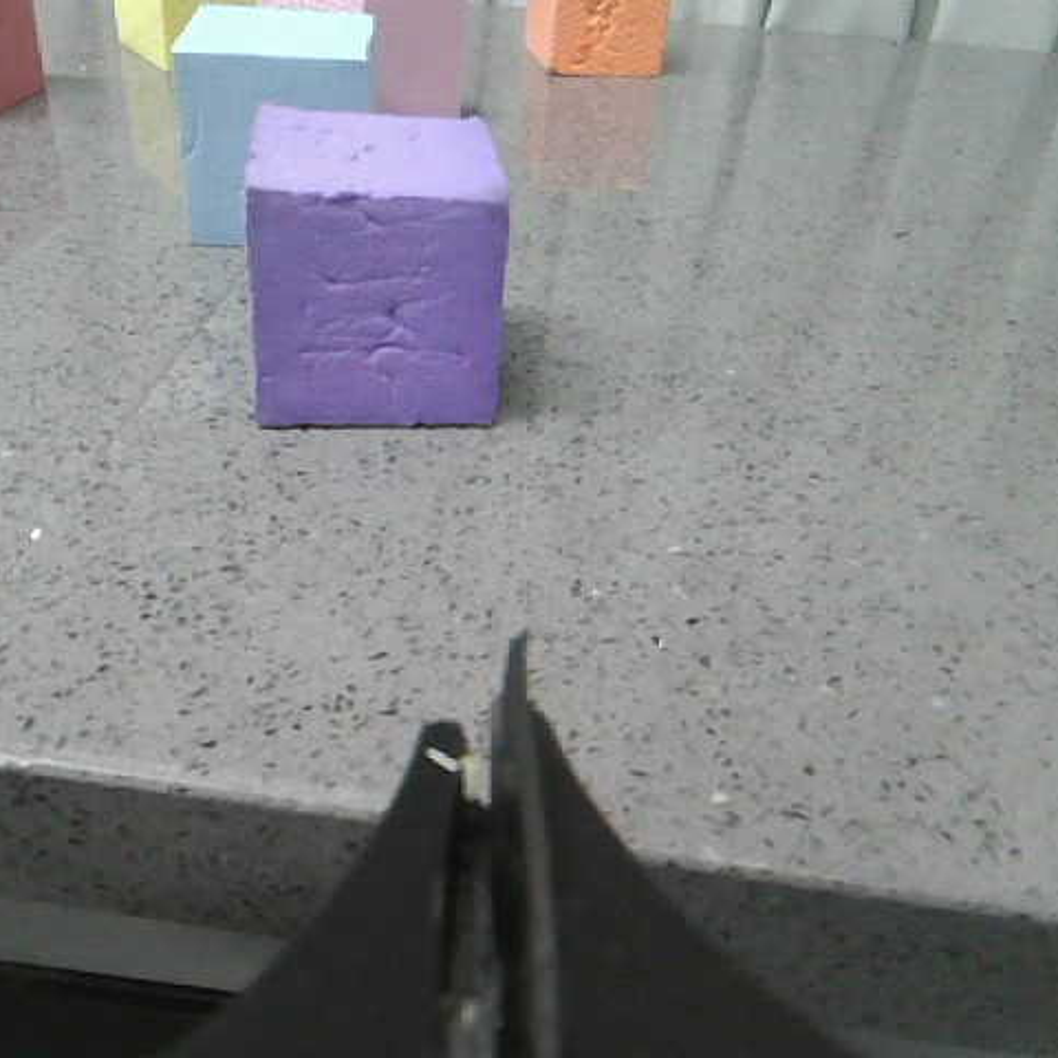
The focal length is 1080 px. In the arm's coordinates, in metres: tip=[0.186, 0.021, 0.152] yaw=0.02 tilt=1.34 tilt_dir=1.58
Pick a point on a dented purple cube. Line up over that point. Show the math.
Dented purple cube: pixel (382, 270)
Spot straight below the gripper: (494, 801)
Gap right in the picture ≈ -0.022 m
Gap up in the picture ≈ 0.153 m
Picture right, in the arm's axes = (cos(yaw), sin(yaw)) = (cos(0.02), sin(0.02)) = (1.000, 0.020)
Picture up, in the arm's axes = (-sin(yaw), cos(yaw)) = (-0.020, 1.000)
Move = gap right × picture right + gap up × picture up = -0.022 × (1.000, 0.020) + 0.153 × (-0.020, 1.000) = (-0.025, 0.153) m
Goal = tip + move = (0.186, 0.021) + (-0.025, 0.153) = (0.161, 0.174) m
Distance to move = √((-0.025)² + 0.153²) = 0.155 m
Lined up before the move (within 0.02 m)? 0.155 ≥ 0.02, so no
